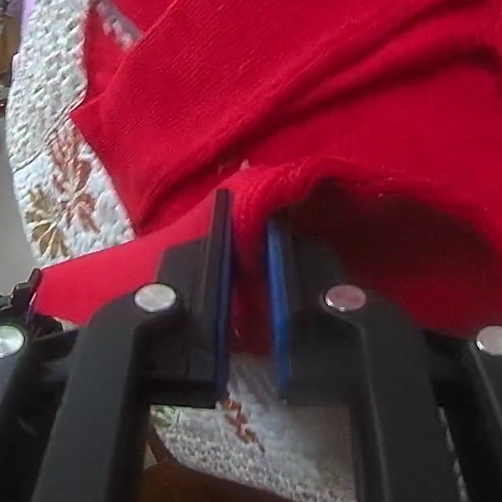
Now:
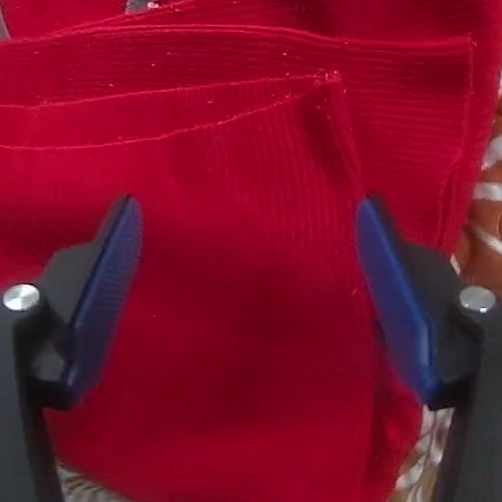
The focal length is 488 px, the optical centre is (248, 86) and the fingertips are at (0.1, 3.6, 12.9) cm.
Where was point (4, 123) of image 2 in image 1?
[167, 96]
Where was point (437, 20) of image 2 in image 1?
out of view
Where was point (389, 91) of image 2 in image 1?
out of view
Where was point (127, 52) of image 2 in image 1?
out of view
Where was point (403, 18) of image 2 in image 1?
out of view
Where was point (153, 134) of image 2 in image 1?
[266, 17]
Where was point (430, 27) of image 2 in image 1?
out of view
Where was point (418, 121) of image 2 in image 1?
out of view
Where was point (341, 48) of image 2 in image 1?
out of view
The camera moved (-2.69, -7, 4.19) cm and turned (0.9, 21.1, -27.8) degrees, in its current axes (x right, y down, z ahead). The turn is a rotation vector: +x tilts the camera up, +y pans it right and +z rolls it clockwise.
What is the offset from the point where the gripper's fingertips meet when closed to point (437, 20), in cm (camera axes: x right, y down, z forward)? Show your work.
Match in image 1: out of view, so can't triangulate
Estimated depth ≈ 16.5 cm
Right of the camera ≈ 6.8 cm
Down from the camera ≈ -2.4 cm
Offset = (right, down, depth) − fingertips = (6.8, -2.4, 16.5) − (0.1, 3.6, 12.9) = (6.7, -6.0, 3.6) cm
Is that point where the fingertips would close? no
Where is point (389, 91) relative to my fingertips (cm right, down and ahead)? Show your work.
Match in image 1: out of view, so can't triangulate
Estimated depth ≈ 17.3 cm
Right of the camera = (x − centre x) × depth / focal length = (389 − 248) × 17.3 / 488 = 5.0 cm
Down from the camera = (y − centre y) × depth / focal length = (91 − 86) × 17.3 / 488 = 0.2 cm
Offset = (right, down, depth) − fingertips = (5.0, 0.2, 17.3) − (0.1, 3.6, 12.9) = (4.9, -3.4, 4.4) cm
Is that point where the fingertips would close? no
